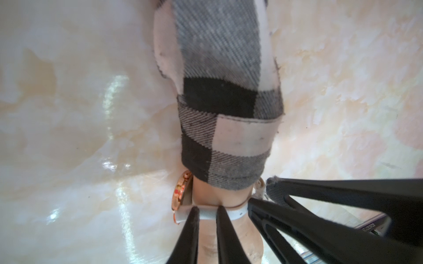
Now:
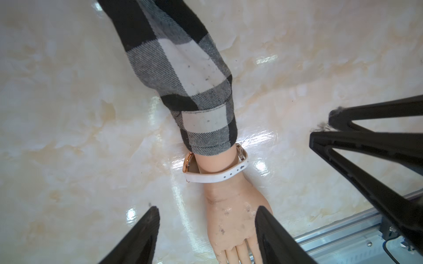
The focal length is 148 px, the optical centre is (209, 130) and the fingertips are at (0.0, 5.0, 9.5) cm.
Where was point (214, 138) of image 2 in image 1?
[256, 165]
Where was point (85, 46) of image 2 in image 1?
out of view
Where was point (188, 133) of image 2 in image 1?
[214, 154]
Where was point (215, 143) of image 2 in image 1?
[253, 173]
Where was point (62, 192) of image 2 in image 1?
out of view
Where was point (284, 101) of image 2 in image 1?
[300, 126]
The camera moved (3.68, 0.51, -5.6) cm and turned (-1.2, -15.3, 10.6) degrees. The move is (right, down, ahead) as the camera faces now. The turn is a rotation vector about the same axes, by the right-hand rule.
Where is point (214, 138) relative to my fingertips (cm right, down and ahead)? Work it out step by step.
Match in image 1: (256, 165)
Lens distortion: small
With the camera's turn undone = (256, 165) rotated by (1.2, 15.3, -10.6) degrees = (311, 152)
Parallax in x = 311 - 214 = 97 px
Pixels from centre = 311 - 209 = 102 px
Depth = (focal length * move right - pixels from centre * move ahead) / parallax = (148 * 3.68 - 102 * (-5.6)) / 97 = (544.64 - (-571.2)) / 97 = 1115.84 / 97 = 11.5 cm
Right of the camera = (x - centre x) * depth / focal length = (214 - 209) * 11.5 / 148 = 0.4 cm
Down from the camera = (y - centre y) * depth / focal length = (138 - 130) * 11.5 / 148 = 0.6 cm
From the fingertips = (right, down, depth) - fingertips = (0.4, 0.6, 11.5) - (0.0, 5.0, 9.5) = (0.4, -4.4, 2.0) cm
Would closing now pinch that exact spot? no
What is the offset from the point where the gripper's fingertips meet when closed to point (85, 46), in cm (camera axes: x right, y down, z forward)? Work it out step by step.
Match in image 1: out of view, so can't triangulate
Estimated depth ~ 13.2 cm
Right of the camera ~ -11.1 cm
Down from the camera ~ -7.0 cm
From the fingertips = (right, down, depth) - fingertips = (-11.1, -7.0, 13.2) - (0.0, 5.0, 9.5) = (-11.1, -12.0, 3.7) cm
Would closing now pinch that exact spot? no
